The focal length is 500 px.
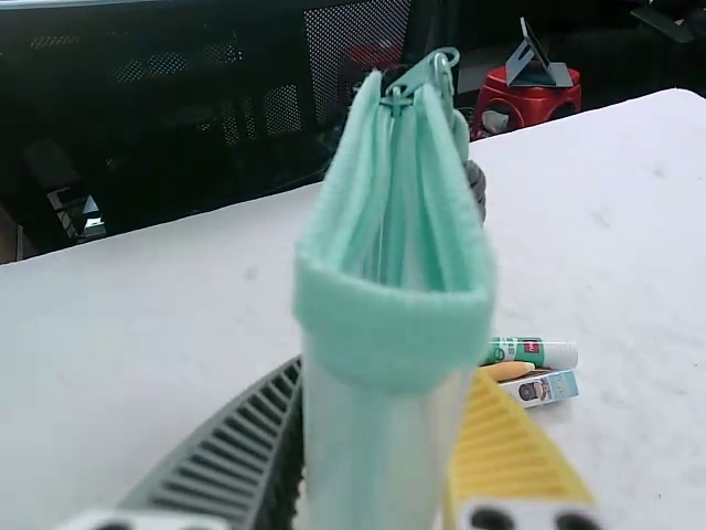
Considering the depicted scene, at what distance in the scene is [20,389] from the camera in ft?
1.318

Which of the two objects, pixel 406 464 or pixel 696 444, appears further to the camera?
pixel 696 444

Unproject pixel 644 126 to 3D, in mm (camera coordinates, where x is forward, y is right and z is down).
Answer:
(634, 368, -178)

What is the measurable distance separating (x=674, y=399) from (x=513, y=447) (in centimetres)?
30.3

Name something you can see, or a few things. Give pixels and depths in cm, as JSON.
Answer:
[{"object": "small pale-blue eraser", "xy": [547, 388], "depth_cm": 34.0}, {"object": "yellow pencil", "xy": [510, 372], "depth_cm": 34.2}, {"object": "mint-green translucent zip pouch", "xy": [391, 331], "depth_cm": 7.8}, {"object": "white-and-green glue stick", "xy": [530, 353], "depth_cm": 35.0}, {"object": "white table", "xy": [132, 320], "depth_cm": 44.2}]

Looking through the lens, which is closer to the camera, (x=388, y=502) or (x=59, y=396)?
(x=388, y=502)

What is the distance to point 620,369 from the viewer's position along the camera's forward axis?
35.8 cm

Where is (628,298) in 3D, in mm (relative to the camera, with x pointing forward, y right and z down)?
(410, 225, 26)

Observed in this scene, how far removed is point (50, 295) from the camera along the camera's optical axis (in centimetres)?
48.5

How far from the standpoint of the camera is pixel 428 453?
0.311 ft

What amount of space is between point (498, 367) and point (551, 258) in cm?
16.2

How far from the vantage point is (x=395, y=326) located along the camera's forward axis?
0.256 ft

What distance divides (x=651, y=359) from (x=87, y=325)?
0.461 m

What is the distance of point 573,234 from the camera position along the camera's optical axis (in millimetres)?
482

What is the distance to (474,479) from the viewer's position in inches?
3.66

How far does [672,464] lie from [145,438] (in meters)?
0.343

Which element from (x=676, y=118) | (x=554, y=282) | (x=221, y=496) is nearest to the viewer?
(x=221, y=496)

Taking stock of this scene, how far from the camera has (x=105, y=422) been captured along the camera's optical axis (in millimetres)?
366
